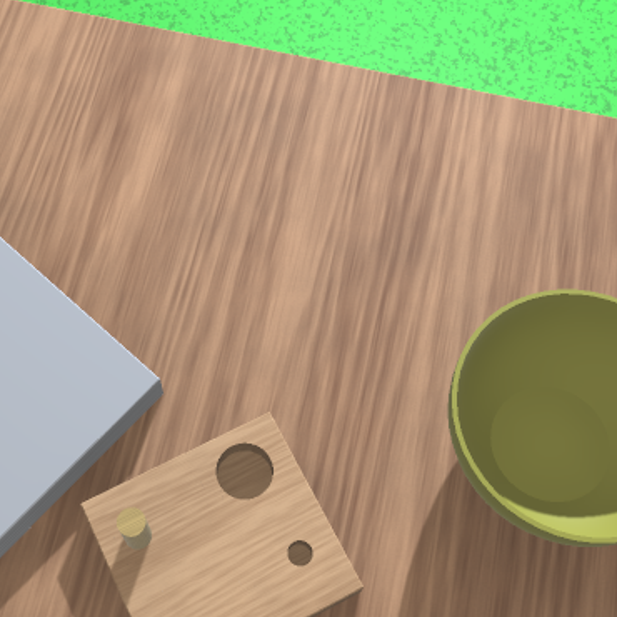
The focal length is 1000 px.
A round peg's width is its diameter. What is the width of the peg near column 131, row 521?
0.01 m
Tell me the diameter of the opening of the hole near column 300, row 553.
0.01 m
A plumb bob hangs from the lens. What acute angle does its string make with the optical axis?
24°
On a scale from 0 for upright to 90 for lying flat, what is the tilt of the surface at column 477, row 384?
37°
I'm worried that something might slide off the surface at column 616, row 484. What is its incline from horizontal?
42°
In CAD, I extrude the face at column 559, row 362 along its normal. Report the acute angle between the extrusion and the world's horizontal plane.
44°
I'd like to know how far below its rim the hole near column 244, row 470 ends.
0.01 m
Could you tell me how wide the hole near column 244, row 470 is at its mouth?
0.02 m
